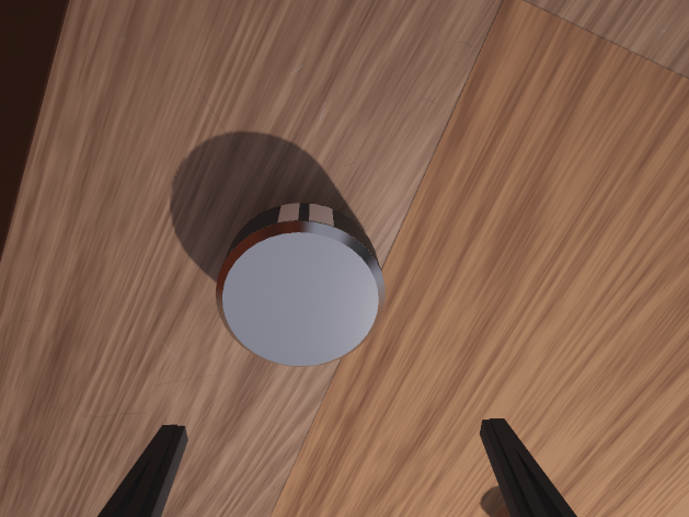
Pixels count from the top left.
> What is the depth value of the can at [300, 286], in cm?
21.2 centimeters.
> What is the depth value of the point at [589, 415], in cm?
31.1 centimeters.
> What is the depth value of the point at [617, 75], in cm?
21.2 centimeters.
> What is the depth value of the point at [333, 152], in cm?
22.1 centimeters.
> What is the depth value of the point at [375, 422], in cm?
30.2 centimeters.
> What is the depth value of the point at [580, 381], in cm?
29.7 centimeters.
